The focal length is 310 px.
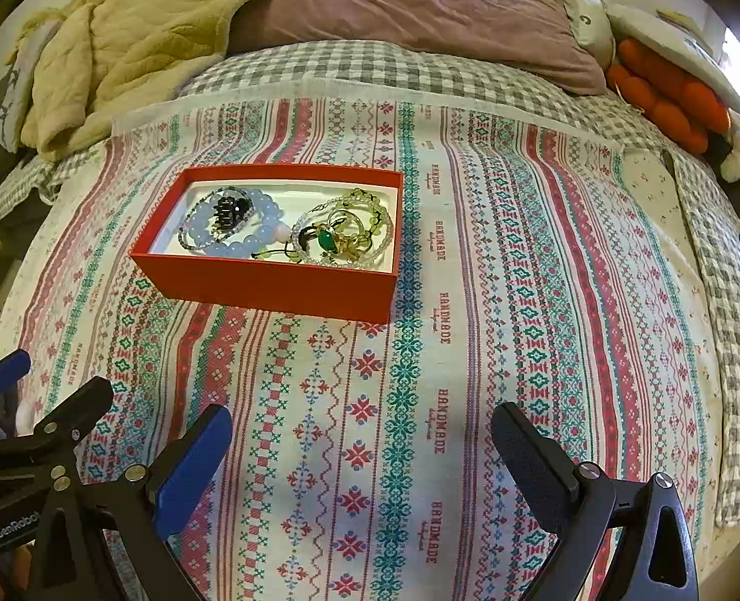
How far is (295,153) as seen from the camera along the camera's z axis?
0.290m

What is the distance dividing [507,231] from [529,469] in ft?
0.704

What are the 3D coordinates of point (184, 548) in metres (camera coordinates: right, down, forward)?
(-0.115, 0.153, 0.119)

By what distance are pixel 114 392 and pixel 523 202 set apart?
39.0cm

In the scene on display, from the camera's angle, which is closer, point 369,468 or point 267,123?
point 369,468

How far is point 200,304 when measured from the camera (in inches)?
8.12

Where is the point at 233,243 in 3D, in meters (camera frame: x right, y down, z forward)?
(-0.087, -0.038, 0.183)

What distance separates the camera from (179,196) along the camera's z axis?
203mm

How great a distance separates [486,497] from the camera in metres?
0.147

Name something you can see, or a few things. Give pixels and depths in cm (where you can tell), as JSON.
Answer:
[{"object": "checked sheet", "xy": [361, 68], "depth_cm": 33.2}, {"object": "green stone", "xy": [325, 239], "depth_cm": 18.5}, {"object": "mauve pillow", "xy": [411, 8]}, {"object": "patterned cloth", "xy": [512, 315], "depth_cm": 20.6}, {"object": "red box", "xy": [265, 285], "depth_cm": 17.8}, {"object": "pale blue bead bracelet", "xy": [265, 204]}]

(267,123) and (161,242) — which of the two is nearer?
(161,242)

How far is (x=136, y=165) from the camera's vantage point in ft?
1.044

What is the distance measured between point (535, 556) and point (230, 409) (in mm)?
218

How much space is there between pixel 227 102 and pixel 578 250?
43.3 centimetres

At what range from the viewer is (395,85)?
0.333m

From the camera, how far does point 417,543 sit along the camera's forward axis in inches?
5.34

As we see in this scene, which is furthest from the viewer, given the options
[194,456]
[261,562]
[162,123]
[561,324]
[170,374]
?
[162,123]

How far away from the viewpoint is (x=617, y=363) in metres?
0.188
